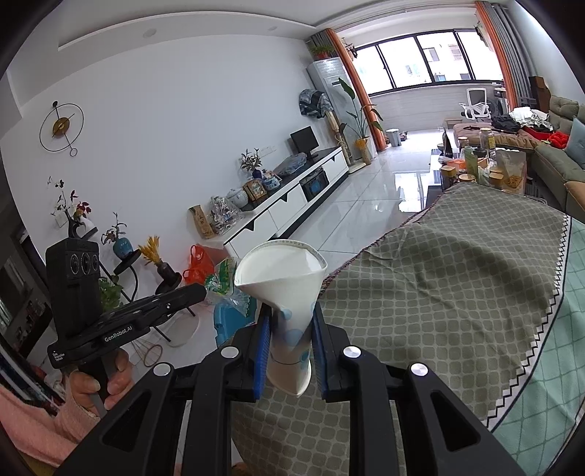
The actual distance between point 134,138 and point 338,154 is close to 2.16 meters.
The actual distance between point 238,433 and point 180,230 is close to 1.60 meters.
The actual distance between point 245,100 and point 418,345 is close to 2.40 meters.
Along the camera's viewing axis, point 238,433 is 0.14 meters out.
From where the picture was taken, point 134,138 is about 1.18 meters away.
In terms of distance to the camera, between point 180,230 and point 418,345 the larger belongs to point 180,230.
